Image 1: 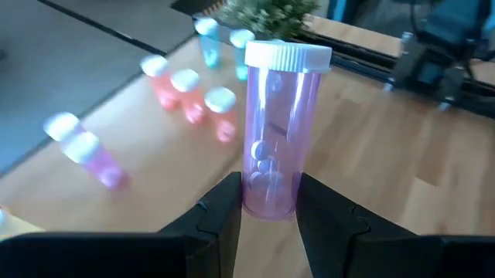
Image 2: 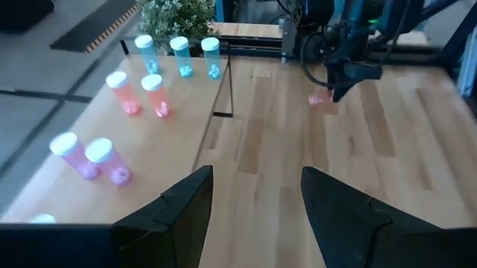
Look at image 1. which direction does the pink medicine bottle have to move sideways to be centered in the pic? Right.
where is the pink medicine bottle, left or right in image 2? Left.
